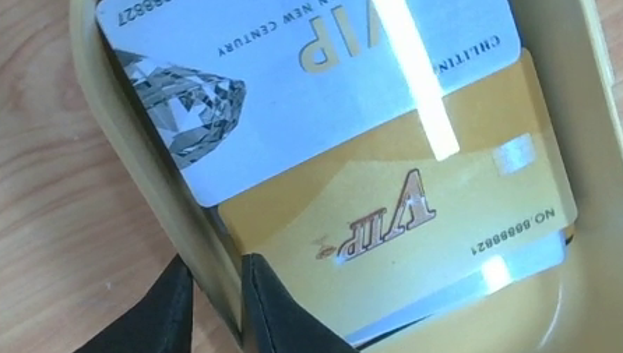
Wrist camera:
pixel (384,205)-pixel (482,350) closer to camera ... pixel (384,205)
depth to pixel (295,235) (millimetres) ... 153
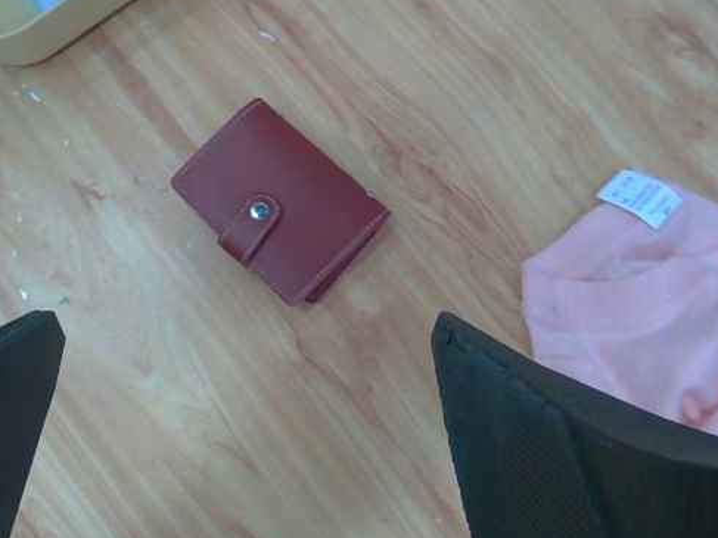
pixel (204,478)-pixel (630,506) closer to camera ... pixel (630,506)
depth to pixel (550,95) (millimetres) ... 407
